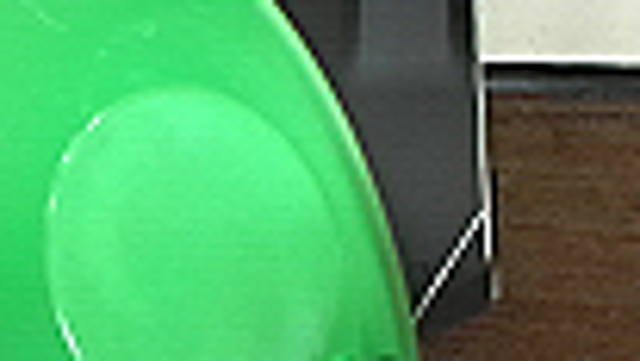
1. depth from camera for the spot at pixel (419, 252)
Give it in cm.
41.1
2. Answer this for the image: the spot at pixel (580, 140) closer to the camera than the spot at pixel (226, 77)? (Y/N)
N
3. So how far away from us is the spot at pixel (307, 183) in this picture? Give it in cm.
14.4
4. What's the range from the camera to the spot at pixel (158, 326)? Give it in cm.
16.9
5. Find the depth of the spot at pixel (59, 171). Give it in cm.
17.8
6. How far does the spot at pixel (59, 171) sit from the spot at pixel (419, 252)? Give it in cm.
28.5
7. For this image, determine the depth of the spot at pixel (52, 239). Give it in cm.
17.8
